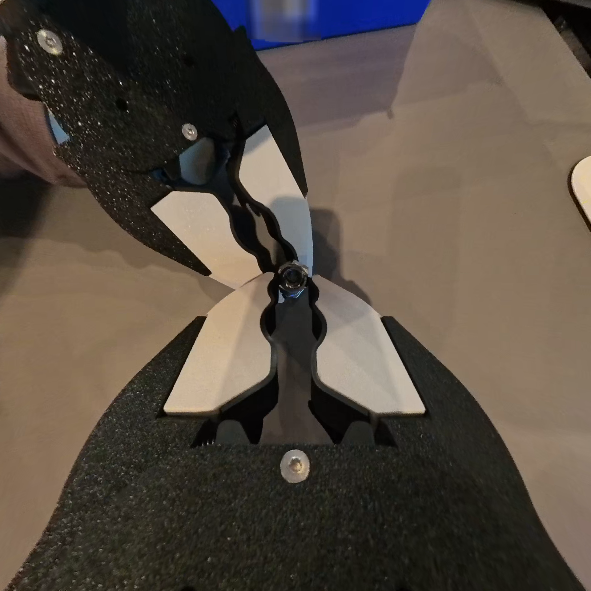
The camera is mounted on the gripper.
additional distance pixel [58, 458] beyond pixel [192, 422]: 9.4 cm.
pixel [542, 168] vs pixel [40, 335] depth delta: 4.1 cm.
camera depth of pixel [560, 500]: 16.2 cm.
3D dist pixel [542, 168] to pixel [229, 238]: 26.5 cm.
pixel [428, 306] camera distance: 18.3 cm.
